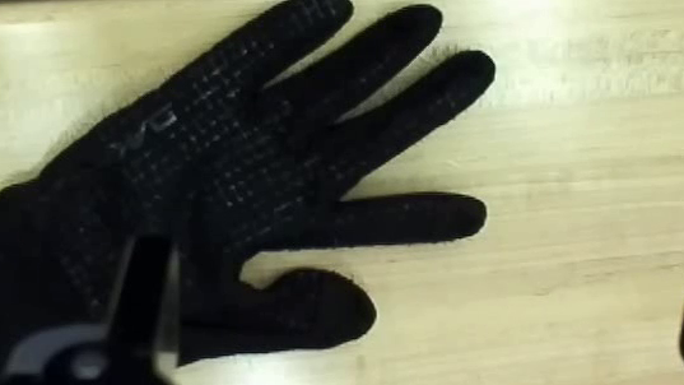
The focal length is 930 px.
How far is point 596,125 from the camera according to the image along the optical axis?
0.394 metres

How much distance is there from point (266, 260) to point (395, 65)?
0.093 m

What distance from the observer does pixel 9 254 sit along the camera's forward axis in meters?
0.339

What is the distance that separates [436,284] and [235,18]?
0.463ft

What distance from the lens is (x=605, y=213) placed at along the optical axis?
407mm

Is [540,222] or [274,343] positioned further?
[540,222]

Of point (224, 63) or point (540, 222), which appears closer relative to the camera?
point (224, 63)

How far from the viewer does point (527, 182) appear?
1.296 ft

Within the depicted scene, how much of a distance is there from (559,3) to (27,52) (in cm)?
20.6

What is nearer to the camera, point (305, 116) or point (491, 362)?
point (305, 116)

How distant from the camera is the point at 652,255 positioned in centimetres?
41.8

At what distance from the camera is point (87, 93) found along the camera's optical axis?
13.59 inches

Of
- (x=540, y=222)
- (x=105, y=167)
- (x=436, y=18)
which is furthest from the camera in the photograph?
(x=540, y=222)

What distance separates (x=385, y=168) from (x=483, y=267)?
6.3 cm

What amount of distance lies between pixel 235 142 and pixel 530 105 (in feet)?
0.407

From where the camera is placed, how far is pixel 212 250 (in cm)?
34.2

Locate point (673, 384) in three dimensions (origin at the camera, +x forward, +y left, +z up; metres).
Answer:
(0.441, -0.149, -0.087)

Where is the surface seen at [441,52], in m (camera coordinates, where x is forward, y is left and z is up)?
(0.369, -0.038, 0.055)

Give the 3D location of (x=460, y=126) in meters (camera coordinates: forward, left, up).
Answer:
(0.381, -0.047, 0.027)

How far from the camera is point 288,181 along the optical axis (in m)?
0.347

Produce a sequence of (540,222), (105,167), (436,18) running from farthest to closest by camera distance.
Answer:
(540,222) > (436,18) > (105,167)

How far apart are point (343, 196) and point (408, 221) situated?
31 millimetres

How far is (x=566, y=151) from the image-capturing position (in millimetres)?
394
